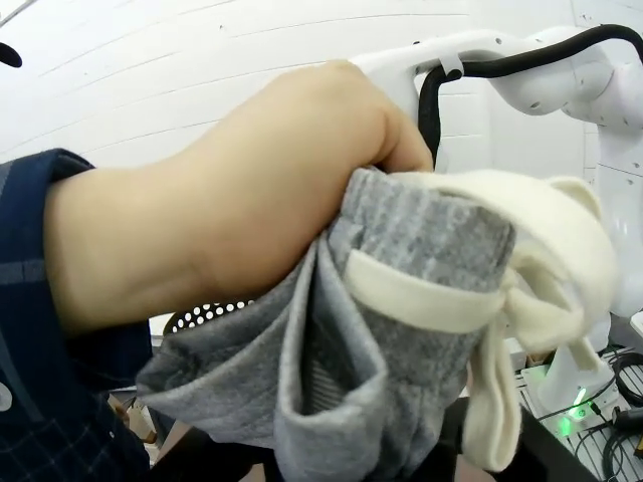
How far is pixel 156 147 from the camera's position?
1593 millimetres

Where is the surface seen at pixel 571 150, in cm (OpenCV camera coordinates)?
(118.9, -45.2, 139.6)

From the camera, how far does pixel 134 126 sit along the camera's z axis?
1.562 metres

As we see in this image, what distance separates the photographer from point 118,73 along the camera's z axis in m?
1.465

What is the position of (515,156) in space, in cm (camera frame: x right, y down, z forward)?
(88.0, -40.2, 144.4)

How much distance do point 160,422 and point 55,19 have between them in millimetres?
2070

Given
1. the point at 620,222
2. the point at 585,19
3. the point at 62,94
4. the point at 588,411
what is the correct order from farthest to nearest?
the point at 62,94 → the point at 585,19 → the point at 588,411 → the point at 620,222

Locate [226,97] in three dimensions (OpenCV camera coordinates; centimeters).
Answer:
(-42.1, -66.1, 150.4)

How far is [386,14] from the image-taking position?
1.328 metres

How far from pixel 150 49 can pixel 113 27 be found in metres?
0.273

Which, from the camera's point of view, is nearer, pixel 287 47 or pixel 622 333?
pixel 622 333

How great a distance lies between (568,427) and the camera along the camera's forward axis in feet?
1.848

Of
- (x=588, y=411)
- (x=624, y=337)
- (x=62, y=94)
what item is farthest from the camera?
(x=62, y=94)

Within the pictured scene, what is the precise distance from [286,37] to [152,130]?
2.522 ft

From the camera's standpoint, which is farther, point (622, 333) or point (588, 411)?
point (622, 333)

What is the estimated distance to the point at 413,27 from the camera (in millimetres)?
1338

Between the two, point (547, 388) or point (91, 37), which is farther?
point (91, 37)

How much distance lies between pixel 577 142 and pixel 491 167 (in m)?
0.492

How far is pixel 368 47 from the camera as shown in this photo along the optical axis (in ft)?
4.559

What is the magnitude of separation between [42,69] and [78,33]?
0.326 m

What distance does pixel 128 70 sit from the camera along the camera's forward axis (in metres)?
1.462

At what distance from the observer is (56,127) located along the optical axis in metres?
1.561

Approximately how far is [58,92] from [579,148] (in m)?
2.694
